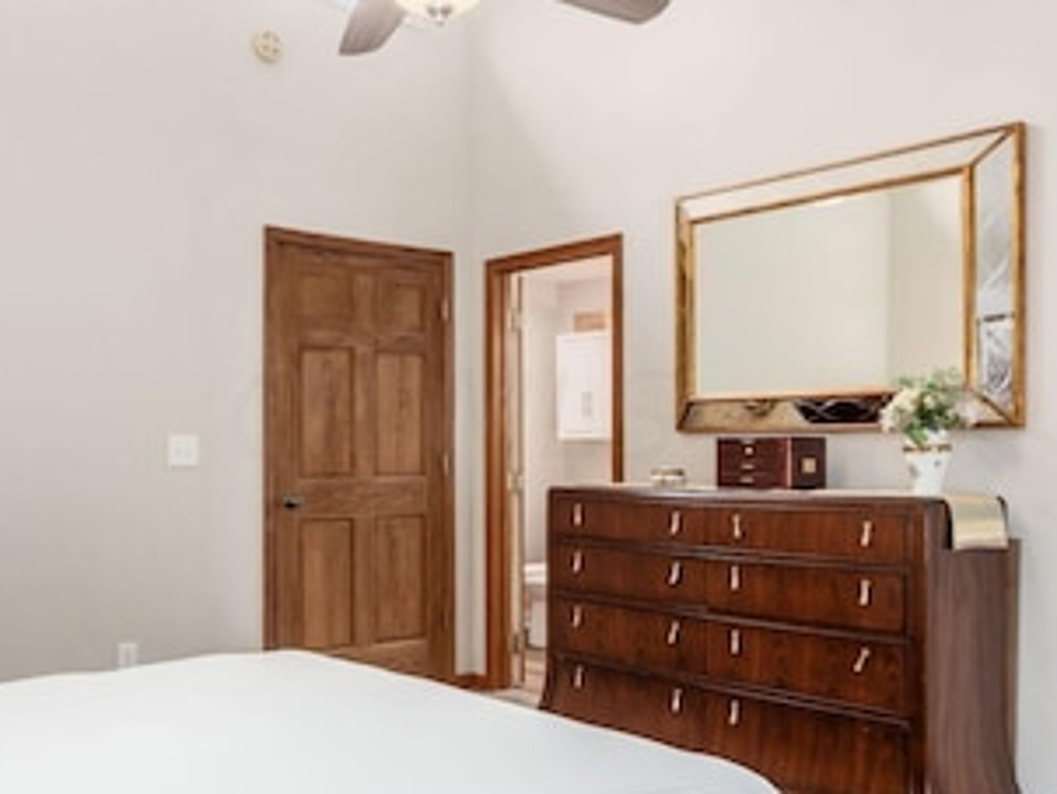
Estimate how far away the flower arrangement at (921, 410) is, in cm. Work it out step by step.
Edge pixels: (880, 415), (973, 415)
Physical size ≈ 28.1 cm
Apparent size = 973 − 880 = 93 px
Focal length ≈ 1120 px
Depth = focal length × physical size / apparent size = 1120 × 28.1 / 93 = 338.4 cm
